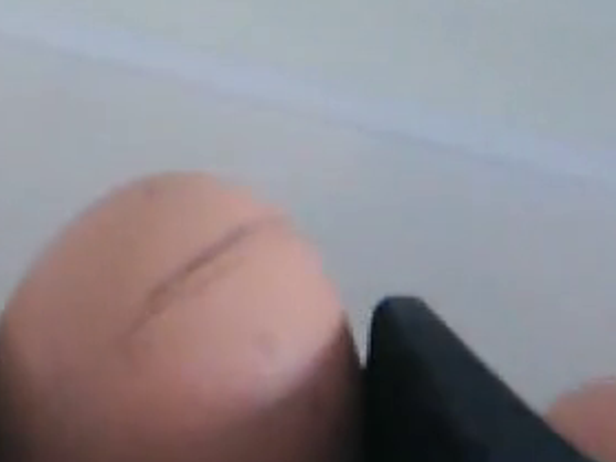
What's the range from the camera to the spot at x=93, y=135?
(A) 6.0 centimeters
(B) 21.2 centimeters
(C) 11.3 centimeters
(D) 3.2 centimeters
B
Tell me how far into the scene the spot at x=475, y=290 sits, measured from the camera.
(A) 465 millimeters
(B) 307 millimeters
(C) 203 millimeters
C
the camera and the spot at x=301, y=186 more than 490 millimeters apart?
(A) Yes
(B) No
B
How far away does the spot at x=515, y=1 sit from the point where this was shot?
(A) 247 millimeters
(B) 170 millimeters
A
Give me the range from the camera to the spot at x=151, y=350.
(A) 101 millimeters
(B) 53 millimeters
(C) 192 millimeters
A
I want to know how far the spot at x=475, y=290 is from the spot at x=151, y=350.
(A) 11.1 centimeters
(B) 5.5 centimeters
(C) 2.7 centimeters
A
